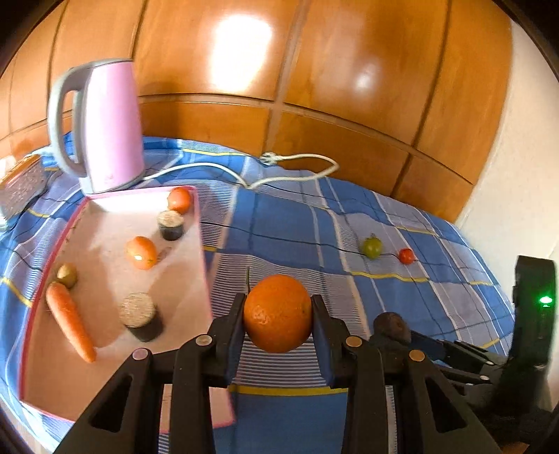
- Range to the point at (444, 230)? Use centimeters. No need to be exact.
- 50 cm.
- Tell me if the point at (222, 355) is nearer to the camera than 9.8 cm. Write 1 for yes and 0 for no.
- 1
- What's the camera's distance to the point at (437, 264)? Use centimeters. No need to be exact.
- 35 cm.
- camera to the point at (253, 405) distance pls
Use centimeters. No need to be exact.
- 13 cm.
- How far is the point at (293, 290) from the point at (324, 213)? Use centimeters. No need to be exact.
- 28 cm.
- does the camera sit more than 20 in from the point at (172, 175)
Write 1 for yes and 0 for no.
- 0
